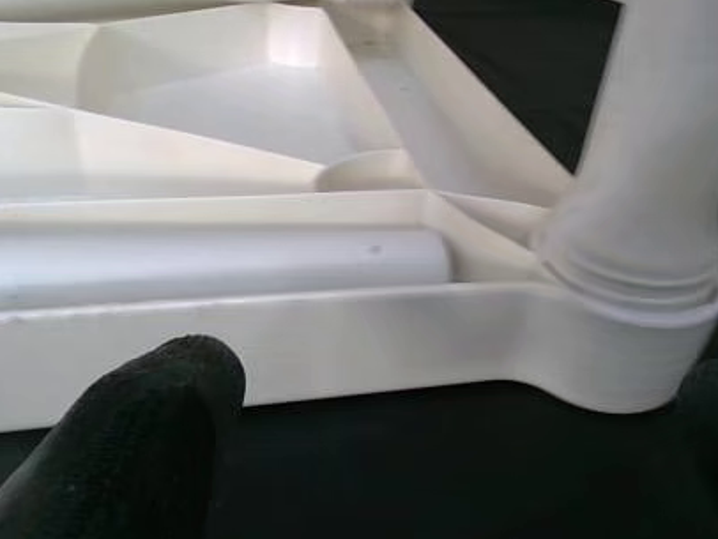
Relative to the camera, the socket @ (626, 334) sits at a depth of 18.9 cm.
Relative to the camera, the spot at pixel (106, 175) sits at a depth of 24.3 cm.
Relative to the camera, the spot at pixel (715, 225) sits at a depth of 17.9 cm.
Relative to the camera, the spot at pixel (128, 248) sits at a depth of 19.8 cm.
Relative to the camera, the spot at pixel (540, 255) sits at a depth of 19.4 cm.
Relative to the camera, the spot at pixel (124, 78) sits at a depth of 34.6 cm.
